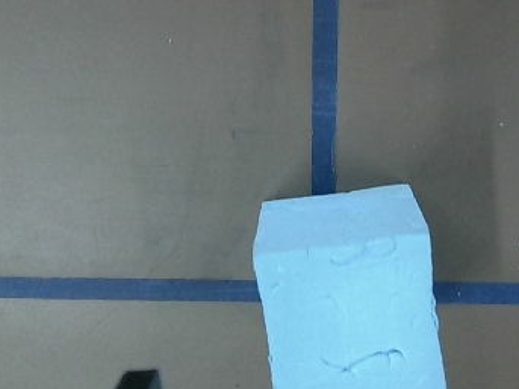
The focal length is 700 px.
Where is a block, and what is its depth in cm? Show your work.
Position in the image: (341, 261)
Edge pixels: (264, 310), (432, 288)
Apparent size = √((432 - 264)² + (310 - 288)²) = 169 px
Physical size ≈ 5.6 cm
Depth = focal length × physical size / apparent size = 700 × 5.6 / 169 = 23.2 cm
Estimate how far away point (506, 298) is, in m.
0.296
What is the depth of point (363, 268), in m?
0.231
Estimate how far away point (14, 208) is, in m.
0.288
